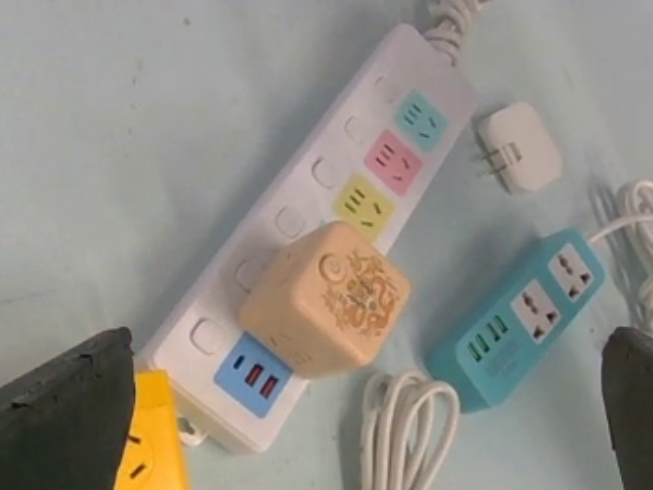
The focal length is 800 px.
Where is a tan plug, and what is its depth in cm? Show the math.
Pixel: (327, 299)
Edge pixels: (280, 358), (376, 249)
Apparent span = √((376 - 280)² + (358 - 249)²) = 145 px
True span ≈ 7.3 cm
Depth = focal length · true span / apparent span = 800 · 7.3 / 145 = 40.3 cm
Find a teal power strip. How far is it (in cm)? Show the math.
Pixel: (503, 336)
Edge pixels: (491, 292), (547, 348)
Apparent span = √((547 - 491)² + (348 - 292)²) = 79 px
True span ≈ 5.5 cm
Depth = focal length · true span / apparent span = 800 · 5.5 / 79 = 55.7 cm
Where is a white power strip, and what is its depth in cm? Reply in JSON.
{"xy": [355, 179], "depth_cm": 48.4}
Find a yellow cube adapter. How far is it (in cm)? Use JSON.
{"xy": [153, 476], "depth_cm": 34.0}
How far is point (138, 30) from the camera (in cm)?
46.6
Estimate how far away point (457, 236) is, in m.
0.556
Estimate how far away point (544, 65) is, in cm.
66.6
